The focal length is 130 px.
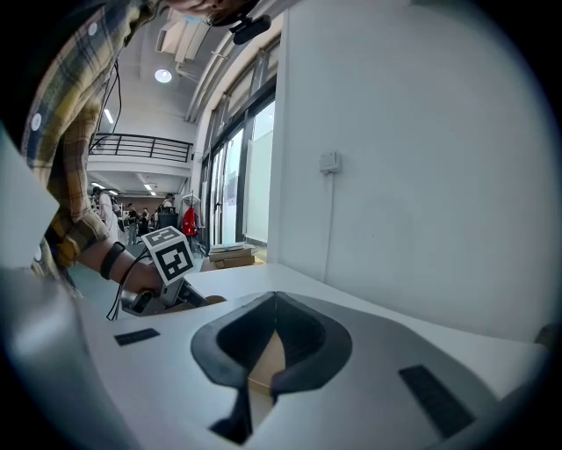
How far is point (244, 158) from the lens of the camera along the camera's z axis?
62.75 inches

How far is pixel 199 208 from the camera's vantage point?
2708 millimetres

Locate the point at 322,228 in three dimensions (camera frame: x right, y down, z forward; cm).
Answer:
(18.7, 1.4, 55.0)

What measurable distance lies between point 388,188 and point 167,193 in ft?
16.708

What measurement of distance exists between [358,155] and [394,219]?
0.271 metres

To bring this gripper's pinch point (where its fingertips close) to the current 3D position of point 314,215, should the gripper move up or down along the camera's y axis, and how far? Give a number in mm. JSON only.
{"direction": "up", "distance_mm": 98}

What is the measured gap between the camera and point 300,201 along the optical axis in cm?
63.2

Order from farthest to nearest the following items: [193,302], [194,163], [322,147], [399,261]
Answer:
[194,163]
[322,147]
[399,261]
[193,302]

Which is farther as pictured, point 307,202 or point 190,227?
point 190,227

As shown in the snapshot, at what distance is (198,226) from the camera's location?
2592 mm

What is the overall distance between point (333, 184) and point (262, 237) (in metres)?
1.044

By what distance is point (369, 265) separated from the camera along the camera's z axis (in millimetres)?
407

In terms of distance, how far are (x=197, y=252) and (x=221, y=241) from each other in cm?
100.0

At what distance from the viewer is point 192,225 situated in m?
2.376

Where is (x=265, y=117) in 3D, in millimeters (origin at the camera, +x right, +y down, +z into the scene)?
(-168, -1371, 1398)

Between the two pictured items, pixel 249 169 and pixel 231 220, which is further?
pixel 231 220

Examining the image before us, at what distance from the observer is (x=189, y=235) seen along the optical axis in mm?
2337

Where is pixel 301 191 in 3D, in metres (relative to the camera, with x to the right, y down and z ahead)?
(0.110, -0.168, 0.627)

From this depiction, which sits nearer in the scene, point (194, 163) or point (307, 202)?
point (307, 202)

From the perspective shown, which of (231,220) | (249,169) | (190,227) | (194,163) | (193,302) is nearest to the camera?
(193,302)

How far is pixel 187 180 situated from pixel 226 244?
4.196 meters

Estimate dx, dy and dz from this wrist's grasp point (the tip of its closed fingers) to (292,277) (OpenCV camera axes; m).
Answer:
(0.067, 0.172, 0.449)

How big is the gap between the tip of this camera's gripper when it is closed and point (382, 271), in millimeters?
457

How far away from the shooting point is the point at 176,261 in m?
0.180

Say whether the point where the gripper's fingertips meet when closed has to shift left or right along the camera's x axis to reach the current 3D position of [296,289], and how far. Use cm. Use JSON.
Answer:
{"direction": "right", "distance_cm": 7.0}

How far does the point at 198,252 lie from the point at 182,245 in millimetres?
3009

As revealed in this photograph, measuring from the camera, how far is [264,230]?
4.556 feet
